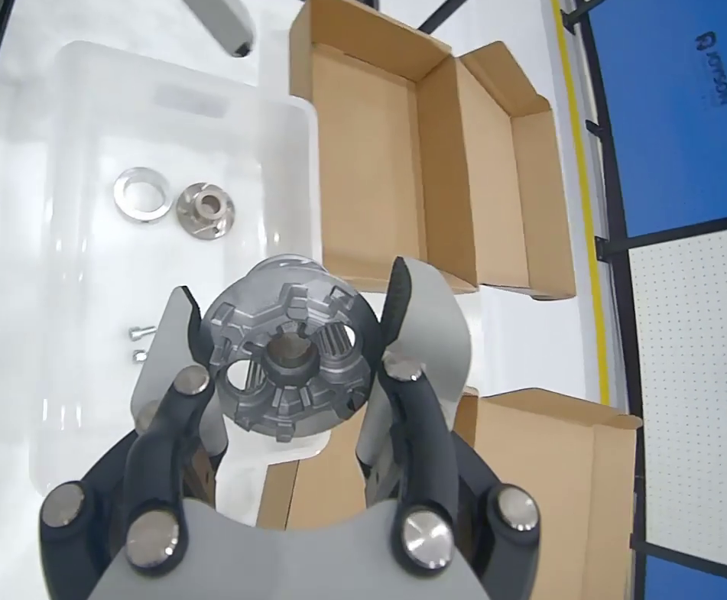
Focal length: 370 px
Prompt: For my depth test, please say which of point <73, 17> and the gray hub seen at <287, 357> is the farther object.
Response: point <73, 17>

